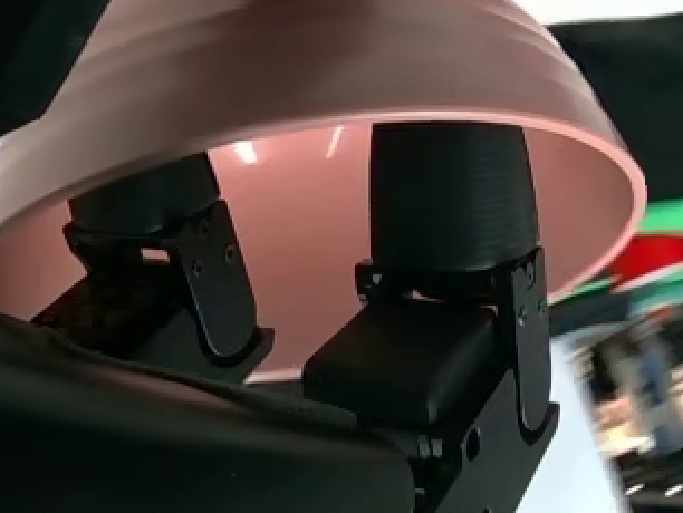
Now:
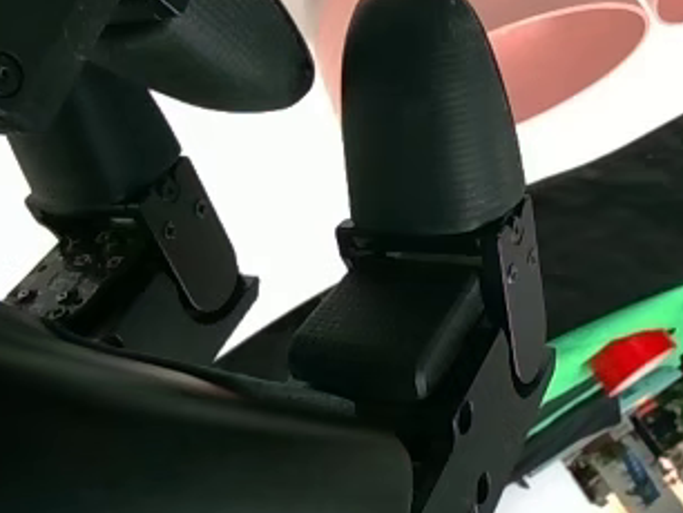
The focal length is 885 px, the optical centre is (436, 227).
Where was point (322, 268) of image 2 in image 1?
hidden
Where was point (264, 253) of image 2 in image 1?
hidden
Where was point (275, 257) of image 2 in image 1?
hidden
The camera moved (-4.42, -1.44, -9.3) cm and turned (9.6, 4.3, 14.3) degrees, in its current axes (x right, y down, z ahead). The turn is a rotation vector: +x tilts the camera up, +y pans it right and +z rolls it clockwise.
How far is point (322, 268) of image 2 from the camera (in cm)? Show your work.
Match in image 1: hidden, so can't triangulate
Estimated depth ~ 58.2 cm
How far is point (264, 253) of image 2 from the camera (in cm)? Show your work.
Match in image 1: hidden, so can't triangulate
Estimated depth ~ 50.8 cm
